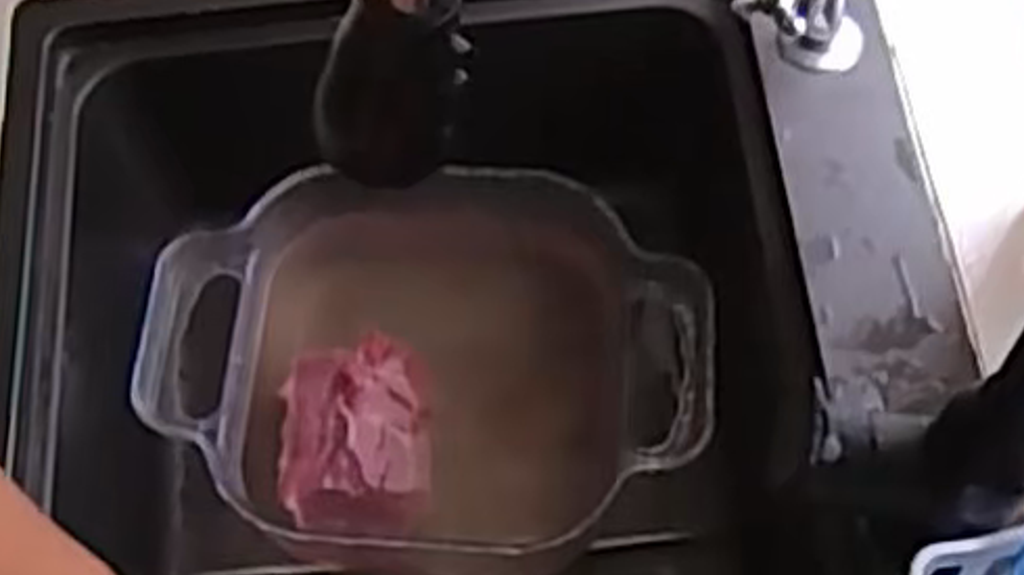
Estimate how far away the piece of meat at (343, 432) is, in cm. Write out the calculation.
Edge pixels: (371, 333), (370, 532)
True size ≈ 11.4 cm
Size in pixels = √((371 − 370)² + (532 − 333)²) = 199 px
Focal length ≈ 1360 px
Distance = focal length × true size ÷ size in pixels = 1360 × 11.4 ÷ 199 = 77.9 cm
